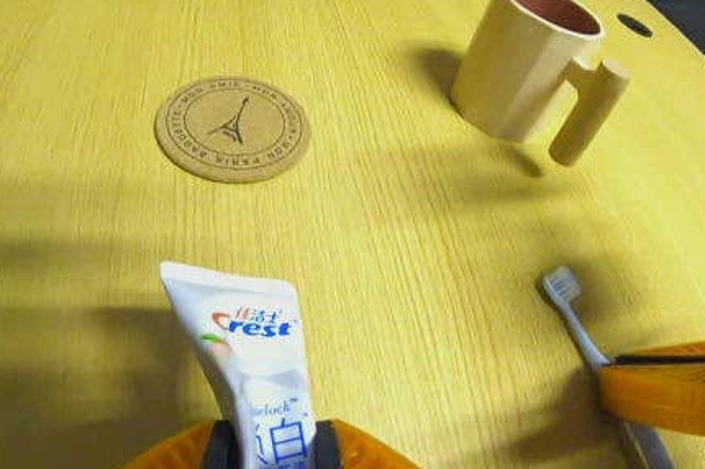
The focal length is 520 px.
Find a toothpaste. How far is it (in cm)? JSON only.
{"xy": [240, 315], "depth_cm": 13.9}
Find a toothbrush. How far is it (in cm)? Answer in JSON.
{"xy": [561, 282], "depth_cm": 26.9}
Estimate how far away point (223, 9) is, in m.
0.396
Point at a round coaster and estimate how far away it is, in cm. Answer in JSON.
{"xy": [233, 123], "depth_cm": 31.1}
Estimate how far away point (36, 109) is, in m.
0.297
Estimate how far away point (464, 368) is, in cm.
23.4
